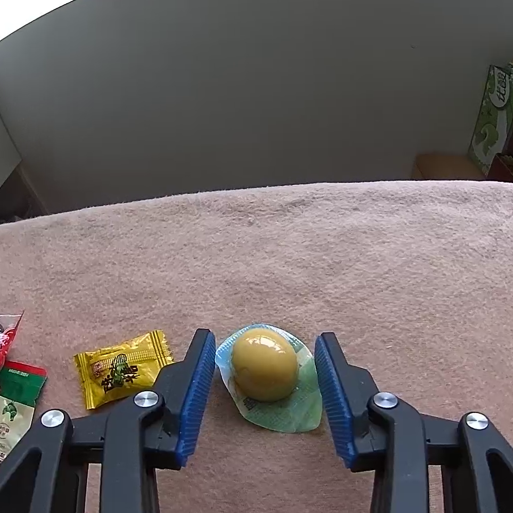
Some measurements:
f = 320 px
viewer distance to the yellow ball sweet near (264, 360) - 10.6 centimetres
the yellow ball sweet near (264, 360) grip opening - 2.3 centimetres
